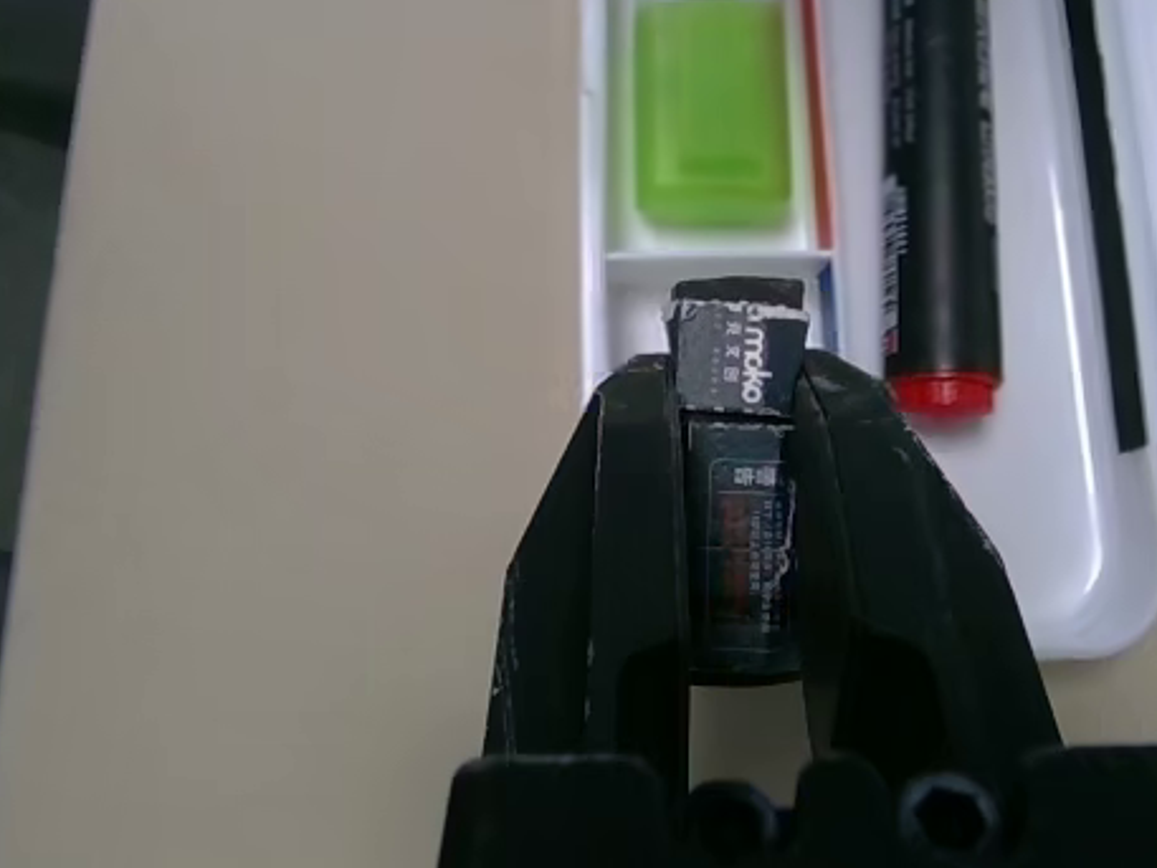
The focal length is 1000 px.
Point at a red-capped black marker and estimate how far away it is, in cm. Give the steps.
Pixel: (940, 274)
Edge pixels: (886, 77), (989, 75)
Apparent size = sqrt((989 - 886)^2 + (77 - 75)^2) = 103 px
Real size ≈ 1.6 cm
Depth = focal length * real size / apparent size = 1000 * 1.6 / 103 = 15.5 cm
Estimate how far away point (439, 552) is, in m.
0.15
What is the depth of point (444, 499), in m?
0.15
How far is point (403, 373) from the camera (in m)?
0.15
